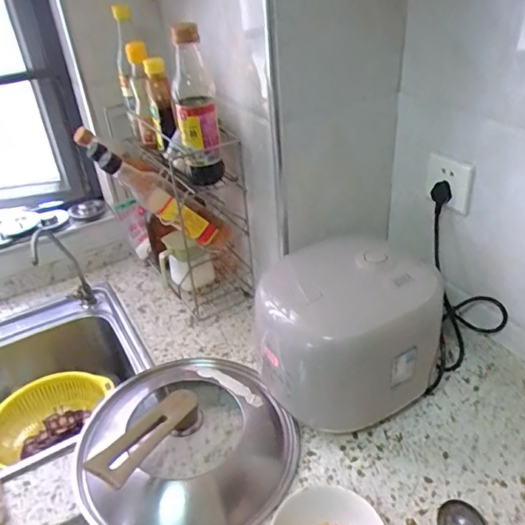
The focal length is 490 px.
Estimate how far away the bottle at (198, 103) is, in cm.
76.2
